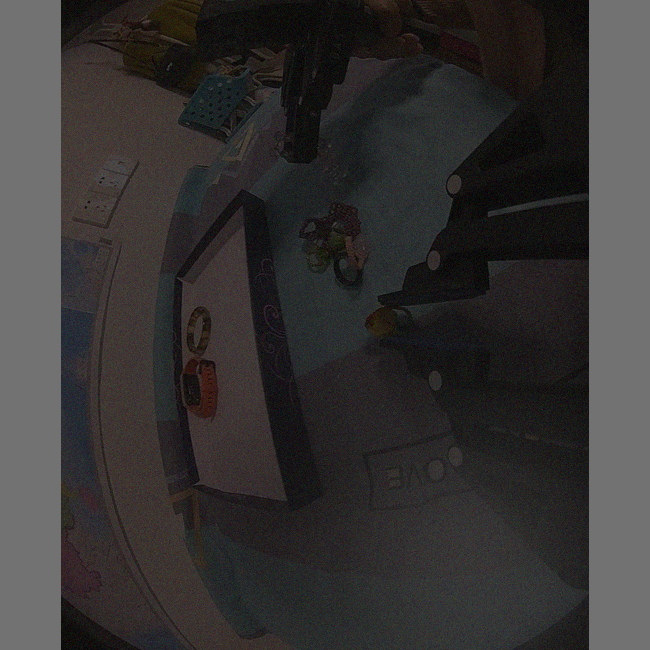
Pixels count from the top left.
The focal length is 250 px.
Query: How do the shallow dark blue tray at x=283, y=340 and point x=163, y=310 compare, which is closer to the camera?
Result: The shallow dark blue tray at x=283, y=340
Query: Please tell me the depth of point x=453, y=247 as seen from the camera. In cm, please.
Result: 6.8 cm
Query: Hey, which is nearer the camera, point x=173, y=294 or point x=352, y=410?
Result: Point x=352, y=410
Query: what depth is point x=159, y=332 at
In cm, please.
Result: 33.6 cm
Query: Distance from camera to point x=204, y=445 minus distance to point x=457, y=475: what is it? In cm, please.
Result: 15.5 cm
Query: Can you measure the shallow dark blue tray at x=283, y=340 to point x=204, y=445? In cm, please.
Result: 18.8 cm
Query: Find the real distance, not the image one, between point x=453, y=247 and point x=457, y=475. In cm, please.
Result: 11.0 cm
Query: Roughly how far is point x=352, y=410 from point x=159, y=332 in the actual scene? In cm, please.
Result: 34.1 cm
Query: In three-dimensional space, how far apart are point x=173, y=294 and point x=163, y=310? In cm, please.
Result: 3.6 cm
